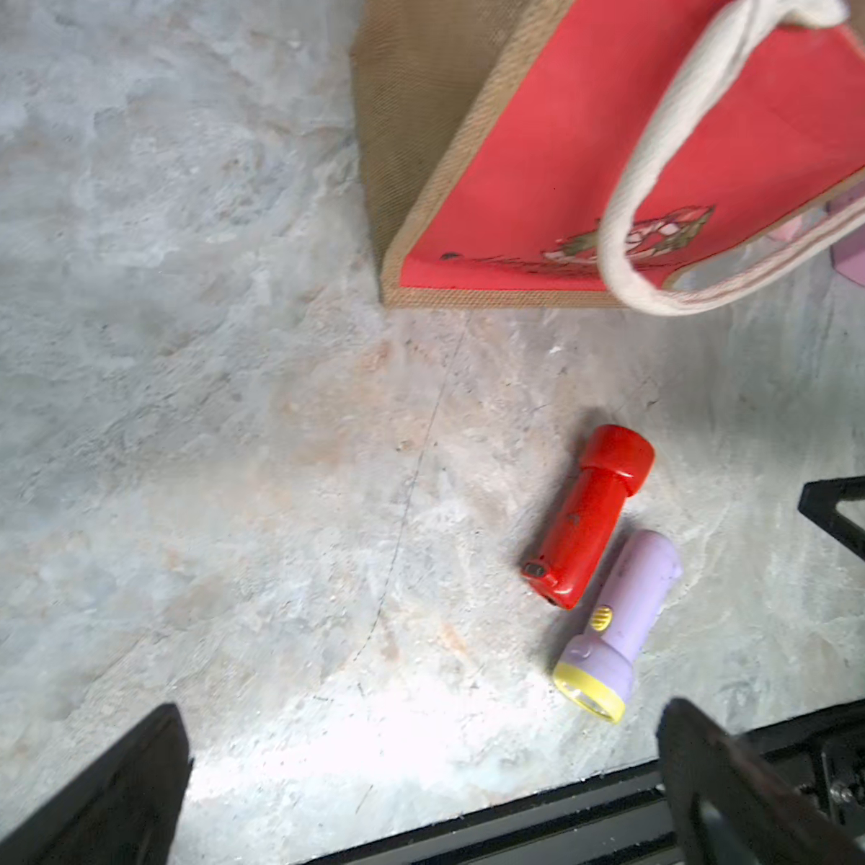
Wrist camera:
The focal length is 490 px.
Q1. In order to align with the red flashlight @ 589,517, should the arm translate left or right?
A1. Right

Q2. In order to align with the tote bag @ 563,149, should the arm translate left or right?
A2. Right

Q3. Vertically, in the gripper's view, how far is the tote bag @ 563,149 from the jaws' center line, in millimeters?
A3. 99 mm up

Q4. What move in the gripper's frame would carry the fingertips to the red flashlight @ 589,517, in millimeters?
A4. 111 mm right, 97 mm down, 200 mm forward

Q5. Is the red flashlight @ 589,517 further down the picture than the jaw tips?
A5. No

